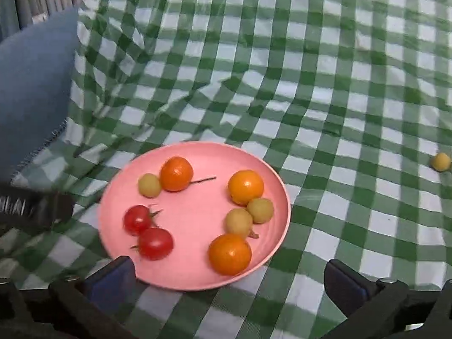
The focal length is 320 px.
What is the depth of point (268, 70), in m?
0.541
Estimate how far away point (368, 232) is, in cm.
32.2
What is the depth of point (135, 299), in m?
0.274
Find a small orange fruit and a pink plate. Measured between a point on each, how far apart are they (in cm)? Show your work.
Small orange fruit: pixel (175, 176), depth: about 35.0 cm
Pink plate: pixel (192, 213), depth: about 34.3 cm
Difference in the image plane: about 4.6 cm
Depth difference = 35.0 - 34.3 = 0.7 cm
Distance = sqrt(difference in the image plane^2 + depth difference^2) = sqrt(4.6^2 + 0.7^2) = 4.7 cm
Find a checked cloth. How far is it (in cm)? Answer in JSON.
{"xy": [344, 44], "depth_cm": 48.6}
